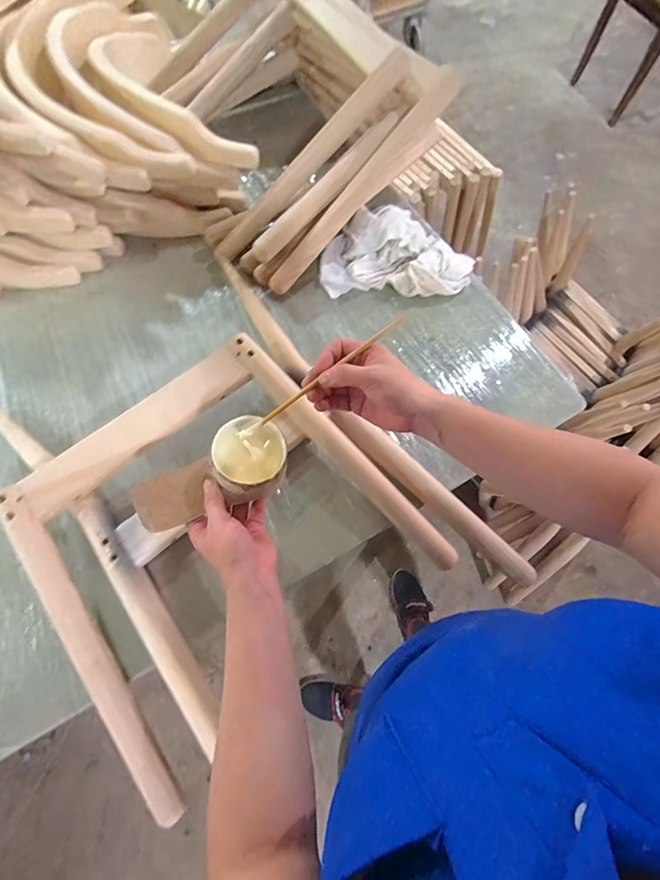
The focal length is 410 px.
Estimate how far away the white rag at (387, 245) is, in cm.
71.3
